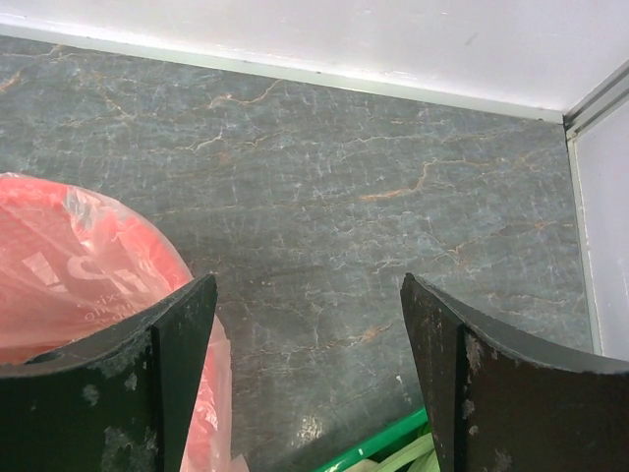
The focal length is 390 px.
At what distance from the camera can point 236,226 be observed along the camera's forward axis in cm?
46.1

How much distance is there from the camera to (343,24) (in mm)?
485

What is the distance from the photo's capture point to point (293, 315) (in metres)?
0.433

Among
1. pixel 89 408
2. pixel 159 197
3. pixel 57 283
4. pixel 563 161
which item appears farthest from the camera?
pixel 563 161

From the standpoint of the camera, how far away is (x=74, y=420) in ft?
0.202

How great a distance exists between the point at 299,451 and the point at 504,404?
0.371 meters

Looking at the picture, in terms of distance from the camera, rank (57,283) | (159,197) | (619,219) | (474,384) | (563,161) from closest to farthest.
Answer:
1. (474,384)
2. (57,283)
3. (159,197)
4. (619,219)
5. (563,161)

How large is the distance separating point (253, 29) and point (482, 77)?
1.066ft

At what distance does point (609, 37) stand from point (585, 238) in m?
0.247

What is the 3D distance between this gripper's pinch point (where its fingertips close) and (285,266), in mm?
303

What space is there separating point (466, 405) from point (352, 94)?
509 mm

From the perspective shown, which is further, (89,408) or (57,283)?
(57,283)

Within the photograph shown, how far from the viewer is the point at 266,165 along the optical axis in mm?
490

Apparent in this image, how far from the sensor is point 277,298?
1.435 ft

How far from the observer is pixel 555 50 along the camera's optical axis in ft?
1.596

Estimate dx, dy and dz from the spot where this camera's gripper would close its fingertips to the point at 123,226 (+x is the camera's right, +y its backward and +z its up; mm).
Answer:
(-107, -71, 24)

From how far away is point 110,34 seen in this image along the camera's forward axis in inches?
20.97

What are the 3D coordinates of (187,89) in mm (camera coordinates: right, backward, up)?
(-170, -517, 198)

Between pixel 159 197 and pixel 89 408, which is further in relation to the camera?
pixel 159 197

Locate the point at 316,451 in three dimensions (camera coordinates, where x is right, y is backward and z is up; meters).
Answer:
(0.004, -0.390, -0.220)

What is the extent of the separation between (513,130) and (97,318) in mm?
574

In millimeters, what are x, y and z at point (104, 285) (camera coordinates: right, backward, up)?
(-181, -332, -43)

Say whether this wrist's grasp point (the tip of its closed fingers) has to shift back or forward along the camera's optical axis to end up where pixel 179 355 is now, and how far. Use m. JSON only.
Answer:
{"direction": "back", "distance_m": 0.040}

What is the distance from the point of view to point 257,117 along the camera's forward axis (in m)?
0.513

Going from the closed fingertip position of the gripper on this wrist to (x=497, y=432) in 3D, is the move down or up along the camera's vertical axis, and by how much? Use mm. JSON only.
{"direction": "down", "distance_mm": 21}

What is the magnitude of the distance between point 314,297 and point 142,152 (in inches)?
11.05

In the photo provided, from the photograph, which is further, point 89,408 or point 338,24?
point 338,24
